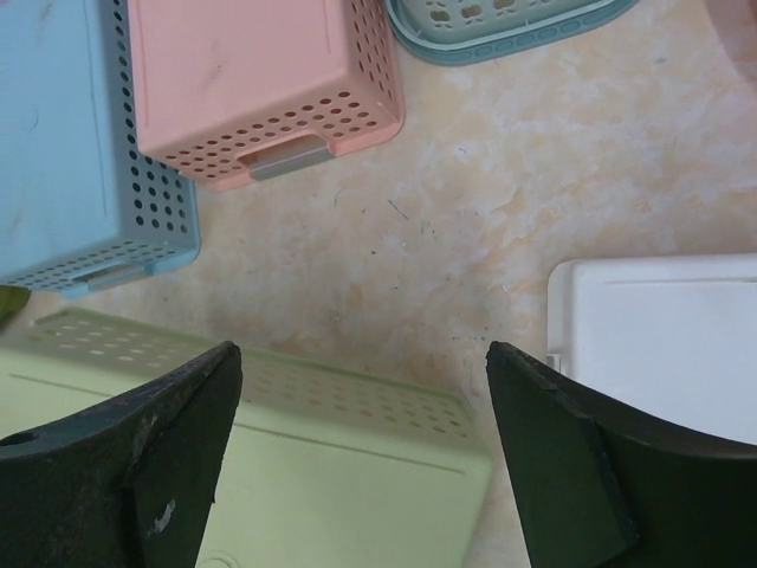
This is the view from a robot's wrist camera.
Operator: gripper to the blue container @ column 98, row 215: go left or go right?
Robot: Left
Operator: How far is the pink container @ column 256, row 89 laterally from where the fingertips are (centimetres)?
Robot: 8.1 cm left
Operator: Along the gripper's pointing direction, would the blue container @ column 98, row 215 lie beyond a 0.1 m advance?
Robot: Yes
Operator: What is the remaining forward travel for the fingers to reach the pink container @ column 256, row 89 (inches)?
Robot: 9.2 in
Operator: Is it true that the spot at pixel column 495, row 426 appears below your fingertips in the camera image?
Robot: Yes
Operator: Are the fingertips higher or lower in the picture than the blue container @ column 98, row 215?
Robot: Lower
